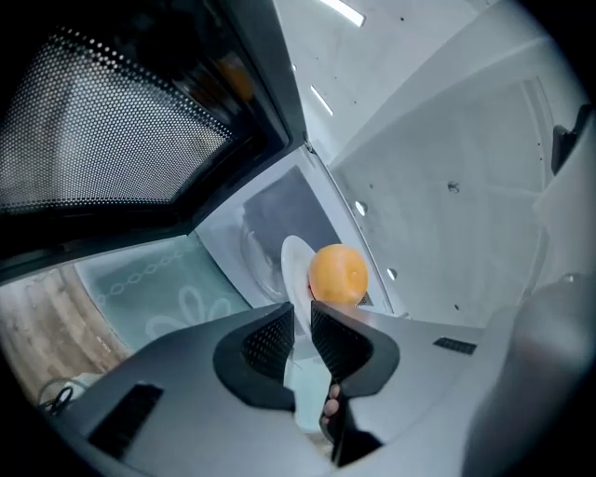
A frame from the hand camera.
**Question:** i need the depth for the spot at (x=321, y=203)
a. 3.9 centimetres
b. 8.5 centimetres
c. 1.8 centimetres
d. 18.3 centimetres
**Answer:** d

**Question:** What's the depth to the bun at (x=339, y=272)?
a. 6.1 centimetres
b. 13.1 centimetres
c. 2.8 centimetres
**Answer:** b

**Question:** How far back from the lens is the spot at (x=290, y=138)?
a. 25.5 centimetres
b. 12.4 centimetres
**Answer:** b

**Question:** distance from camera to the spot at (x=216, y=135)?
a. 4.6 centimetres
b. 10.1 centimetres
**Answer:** b

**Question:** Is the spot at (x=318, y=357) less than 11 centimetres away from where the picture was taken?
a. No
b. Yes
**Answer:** a

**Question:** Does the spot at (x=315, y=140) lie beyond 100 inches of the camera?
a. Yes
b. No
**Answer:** a

